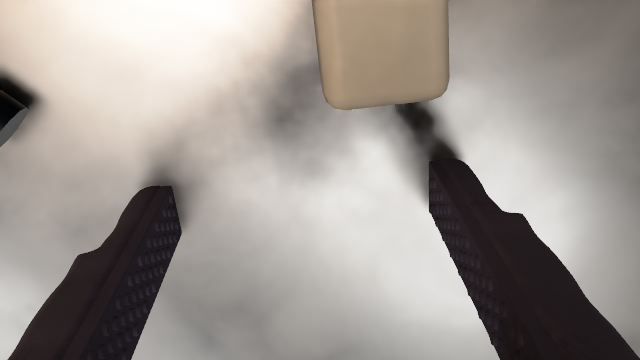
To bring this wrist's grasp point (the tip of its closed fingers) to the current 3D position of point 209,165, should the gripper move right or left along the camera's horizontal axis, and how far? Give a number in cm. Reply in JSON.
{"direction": "left", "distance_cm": 2.7}

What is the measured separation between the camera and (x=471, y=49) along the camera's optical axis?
152 mm

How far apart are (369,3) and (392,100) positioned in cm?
2.2

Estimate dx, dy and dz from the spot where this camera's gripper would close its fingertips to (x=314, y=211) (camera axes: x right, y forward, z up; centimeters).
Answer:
(0.4, 0.2, -0.4)

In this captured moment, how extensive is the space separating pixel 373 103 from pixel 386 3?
0.022 m

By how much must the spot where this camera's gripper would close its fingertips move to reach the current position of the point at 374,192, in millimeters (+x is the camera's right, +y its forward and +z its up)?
(22, 0, 2)

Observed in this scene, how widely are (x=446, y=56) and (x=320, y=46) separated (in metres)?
0.029

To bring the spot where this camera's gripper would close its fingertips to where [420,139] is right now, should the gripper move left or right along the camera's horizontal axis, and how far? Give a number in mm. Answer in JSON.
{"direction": "right", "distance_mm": 35}

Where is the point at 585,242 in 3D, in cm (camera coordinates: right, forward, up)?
(8.6, 17.8, -2.0)

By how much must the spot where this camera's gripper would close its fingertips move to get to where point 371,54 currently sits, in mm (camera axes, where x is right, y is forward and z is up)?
(17, -46, 33)

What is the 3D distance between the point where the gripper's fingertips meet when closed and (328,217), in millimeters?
11

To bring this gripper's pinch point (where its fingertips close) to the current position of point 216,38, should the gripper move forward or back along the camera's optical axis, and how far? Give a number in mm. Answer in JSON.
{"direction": "back", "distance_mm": 20}

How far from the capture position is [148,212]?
0.148 m

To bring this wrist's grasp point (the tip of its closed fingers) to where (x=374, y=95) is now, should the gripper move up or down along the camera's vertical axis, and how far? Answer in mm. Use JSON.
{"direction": "up", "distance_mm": 25}

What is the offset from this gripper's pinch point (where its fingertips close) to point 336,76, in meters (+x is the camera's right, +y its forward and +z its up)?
(0.009, -0.044, 0.029)

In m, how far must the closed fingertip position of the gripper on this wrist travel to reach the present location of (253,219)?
0.017

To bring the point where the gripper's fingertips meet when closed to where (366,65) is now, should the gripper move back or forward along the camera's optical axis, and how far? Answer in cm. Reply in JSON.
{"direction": "back", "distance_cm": 4.5}

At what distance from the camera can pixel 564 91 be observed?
0.157 m

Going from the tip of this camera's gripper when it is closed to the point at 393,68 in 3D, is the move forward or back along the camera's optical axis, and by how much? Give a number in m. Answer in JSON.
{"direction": "back", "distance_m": 0.045}

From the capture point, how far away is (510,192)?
0.170m
